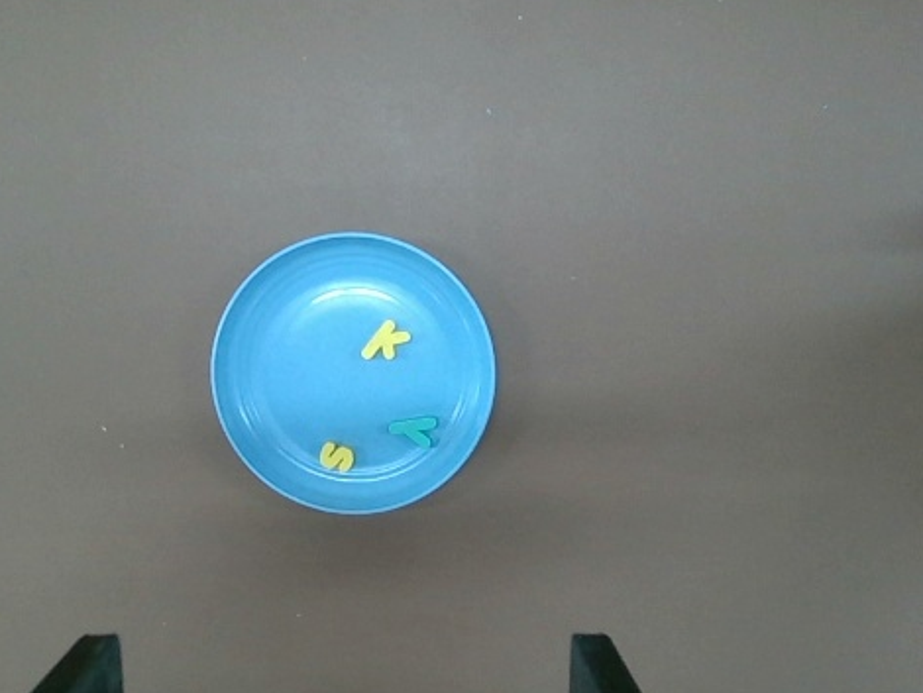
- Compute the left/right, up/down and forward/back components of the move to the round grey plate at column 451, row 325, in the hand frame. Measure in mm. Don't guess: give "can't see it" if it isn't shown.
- can't see it
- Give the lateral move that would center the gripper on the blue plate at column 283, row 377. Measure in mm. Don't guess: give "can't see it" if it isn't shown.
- left: 71 mm
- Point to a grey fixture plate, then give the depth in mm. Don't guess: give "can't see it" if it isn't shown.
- can't see it
